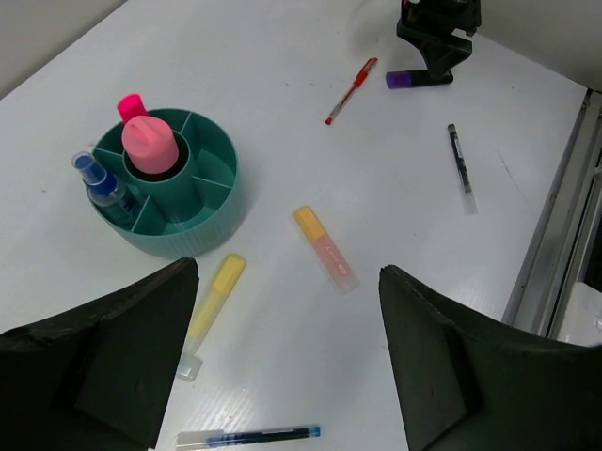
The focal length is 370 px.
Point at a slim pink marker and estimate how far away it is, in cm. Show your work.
Position in the image: (340, 270)
Endpoints: (301, 208), (352, 290)
Apparent size = sqrt((352 - 301)^2 + (290 - 208)^2) = 97 px
Physical size: about 11.5 cm
Depth = focal length * physical size / apparent size = 370 * 11.5 / 97 = 43.9 cm
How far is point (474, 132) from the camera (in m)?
0.542
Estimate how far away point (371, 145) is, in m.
0.516
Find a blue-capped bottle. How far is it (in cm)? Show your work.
Position in the image: (109, 193)
Endpoints: (91, 201), (119, 177)
Apparent size = sqrt((119 - 91)^2 + (201 - 177)^2) = 37 px
Physical size: about 3.3 cm
Depth = focal length * physical size / apparent size = 370 * 3.3 / 37 = 33.0 cm
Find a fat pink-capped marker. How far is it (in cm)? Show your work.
Position in the image: (147, 136)
Endpoints: (136, 116), (164, 172)
Apparent size = sqrt((164 - 136)^2 + (172 - 116)^2) = 63 px
Physical size: about 5.2 cm
Depth = focal length * physical size / apparent size = 370 * 5.2 / 63 = 30.5 cm
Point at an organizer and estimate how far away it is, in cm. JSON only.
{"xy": [191, 211], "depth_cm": 41.2}
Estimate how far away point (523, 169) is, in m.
0.526
